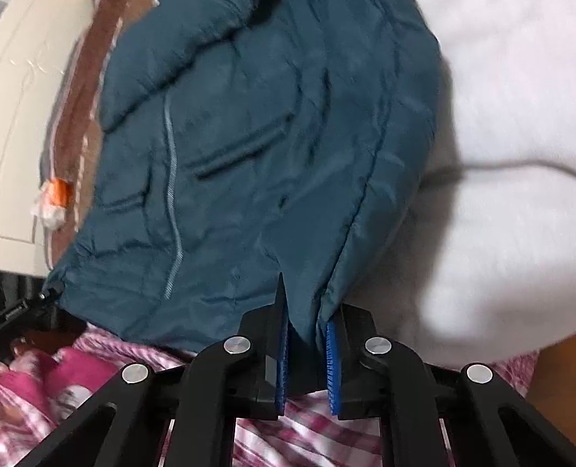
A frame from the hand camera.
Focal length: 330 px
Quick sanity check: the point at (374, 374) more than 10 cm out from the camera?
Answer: no
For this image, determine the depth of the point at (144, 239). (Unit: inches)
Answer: That's 14.3 in.
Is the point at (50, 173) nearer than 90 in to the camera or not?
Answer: yes
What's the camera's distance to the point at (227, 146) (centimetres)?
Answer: About 28.4 cm from the camera.
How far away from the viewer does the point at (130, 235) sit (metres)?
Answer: Roughly 0.383 m from the viewpoint.
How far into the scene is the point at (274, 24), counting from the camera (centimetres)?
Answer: Looks like 26.8 cm.
